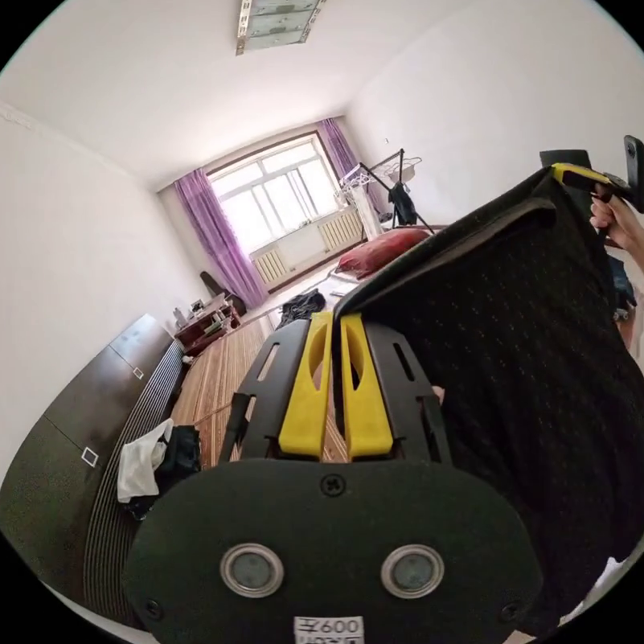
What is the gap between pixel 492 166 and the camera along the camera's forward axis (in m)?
2.211

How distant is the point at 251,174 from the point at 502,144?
495.0cm

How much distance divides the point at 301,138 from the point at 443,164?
3.433m

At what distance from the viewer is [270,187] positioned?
185.39 inches

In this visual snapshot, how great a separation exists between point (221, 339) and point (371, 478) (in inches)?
100.53

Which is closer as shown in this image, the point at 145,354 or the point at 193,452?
the point at 193,452

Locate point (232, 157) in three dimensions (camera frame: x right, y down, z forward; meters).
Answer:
(-2.048, -3.676, 4.071)

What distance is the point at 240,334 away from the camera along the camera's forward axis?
2214mm

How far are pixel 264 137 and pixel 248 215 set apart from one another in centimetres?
185.9

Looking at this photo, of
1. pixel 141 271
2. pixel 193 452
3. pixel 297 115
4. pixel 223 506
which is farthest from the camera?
pixel 297 115

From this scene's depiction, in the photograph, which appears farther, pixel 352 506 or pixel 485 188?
pixel 485 188

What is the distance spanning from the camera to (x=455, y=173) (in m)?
2.891

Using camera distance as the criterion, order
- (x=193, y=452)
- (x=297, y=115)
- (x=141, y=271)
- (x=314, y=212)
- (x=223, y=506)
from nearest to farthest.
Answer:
(x=223, y=506)
(x=193, y=452)
(x=141, y=271)
(x=297, y=115)
(x=314, y=212)

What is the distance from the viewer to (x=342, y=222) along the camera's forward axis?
17.648ft

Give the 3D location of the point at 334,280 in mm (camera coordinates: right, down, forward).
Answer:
(129, -411, 2239)

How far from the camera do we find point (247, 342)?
6.421ft

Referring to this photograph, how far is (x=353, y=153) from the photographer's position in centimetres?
468.6

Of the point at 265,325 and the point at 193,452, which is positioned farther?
the point at 265,325

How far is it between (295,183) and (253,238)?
167.5cm

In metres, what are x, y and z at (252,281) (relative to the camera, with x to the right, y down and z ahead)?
(-1.618, -0.921, 5.051)

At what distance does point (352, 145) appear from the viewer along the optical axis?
4.637 m

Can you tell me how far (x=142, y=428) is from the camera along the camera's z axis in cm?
120.6

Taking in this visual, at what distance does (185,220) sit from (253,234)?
1632 mm
